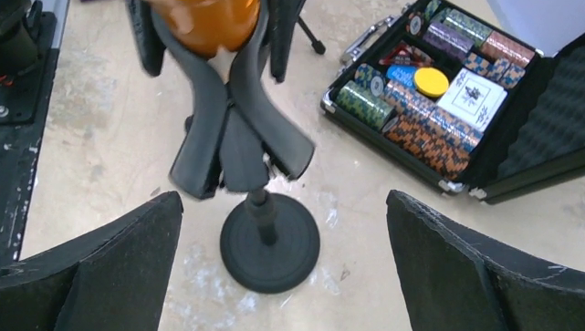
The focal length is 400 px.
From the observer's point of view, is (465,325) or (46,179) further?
(46,179)

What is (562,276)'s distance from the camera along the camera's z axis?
72 mm

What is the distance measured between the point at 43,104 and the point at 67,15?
0.567 feet

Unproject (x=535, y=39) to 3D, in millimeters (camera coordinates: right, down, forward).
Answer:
(399, -207, 645)

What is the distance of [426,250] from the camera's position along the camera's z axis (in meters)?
0.11

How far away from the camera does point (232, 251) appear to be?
0.43m

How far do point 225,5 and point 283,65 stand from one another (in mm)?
46

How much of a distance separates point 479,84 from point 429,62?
7.6 centimetres

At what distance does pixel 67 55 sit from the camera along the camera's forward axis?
1.812 feet

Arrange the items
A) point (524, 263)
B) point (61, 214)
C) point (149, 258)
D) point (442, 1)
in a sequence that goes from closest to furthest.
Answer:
point (524, 263), point (149, 258), point (61, 214), point (442, 1)

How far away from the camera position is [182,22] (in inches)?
4.76

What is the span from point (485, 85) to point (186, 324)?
494 millimetres

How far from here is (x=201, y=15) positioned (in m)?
0.11

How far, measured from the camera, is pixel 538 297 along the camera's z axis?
6.4 cm

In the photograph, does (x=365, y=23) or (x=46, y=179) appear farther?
(x=365, y=23)

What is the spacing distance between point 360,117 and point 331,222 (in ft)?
0.46

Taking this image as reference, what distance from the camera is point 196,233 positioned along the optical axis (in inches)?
17.66

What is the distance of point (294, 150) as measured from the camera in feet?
0.47

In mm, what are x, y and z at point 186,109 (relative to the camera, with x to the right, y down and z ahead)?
(-142, -75, 527)

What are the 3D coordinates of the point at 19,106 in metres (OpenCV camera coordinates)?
(-0.349, -0.076, 0.494)

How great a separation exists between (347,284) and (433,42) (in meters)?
0.38

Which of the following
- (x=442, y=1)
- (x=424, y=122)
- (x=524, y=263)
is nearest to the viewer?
(x=524, y=263)
